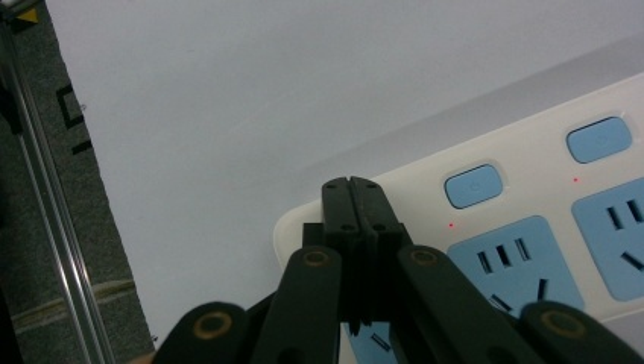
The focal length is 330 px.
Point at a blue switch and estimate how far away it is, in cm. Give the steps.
Location: (597, 140)
Endpoints: (593, 125), (605, 156)
Apparent span = √((605 - 593)² + (156 - 125)²) = 33 px
True span ≈ 1.1 cm
Depth = focal length · true span / apparent span = 330 · 1.1 / 33 = 11.0 cm
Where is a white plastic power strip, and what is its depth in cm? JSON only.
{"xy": [546, 179], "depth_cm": 10.9}
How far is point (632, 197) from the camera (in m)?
0.10
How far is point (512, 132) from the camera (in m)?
0.11
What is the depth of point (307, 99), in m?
0.15
